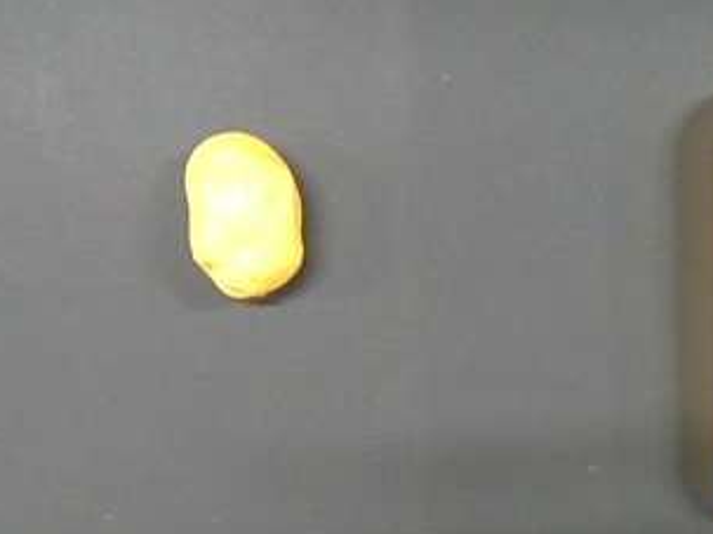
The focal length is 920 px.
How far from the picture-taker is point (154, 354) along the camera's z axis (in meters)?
0.554

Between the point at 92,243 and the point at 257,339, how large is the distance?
0.116 m

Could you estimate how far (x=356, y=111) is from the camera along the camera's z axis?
1.824 feet

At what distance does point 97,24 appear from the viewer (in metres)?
0.546

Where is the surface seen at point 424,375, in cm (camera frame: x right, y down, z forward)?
(4.1, 6.7, 56.3)

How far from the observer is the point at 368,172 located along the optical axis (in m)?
0.558

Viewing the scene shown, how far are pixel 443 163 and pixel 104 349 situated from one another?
9.23 inches

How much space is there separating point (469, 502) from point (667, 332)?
15.9 centimetres

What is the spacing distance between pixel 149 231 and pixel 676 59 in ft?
1.072

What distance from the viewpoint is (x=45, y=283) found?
1.802 feet

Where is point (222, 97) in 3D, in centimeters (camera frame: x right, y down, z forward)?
(-8.0, -9.9, 55.1)

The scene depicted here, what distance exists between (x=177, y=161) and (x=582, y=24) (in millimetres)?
250

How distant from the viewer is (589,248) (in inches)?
22.27

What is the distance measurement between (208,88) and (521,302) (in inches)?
8.94

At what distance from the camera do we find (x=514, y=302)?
0.564 m

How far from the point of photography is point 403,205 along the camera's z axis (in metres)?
0.559

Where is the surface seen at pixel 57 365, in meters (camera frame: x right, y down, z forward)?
(-0.185, 0.061, 0.551)

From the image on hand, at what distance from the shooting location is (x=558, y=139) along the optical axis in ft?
1.845
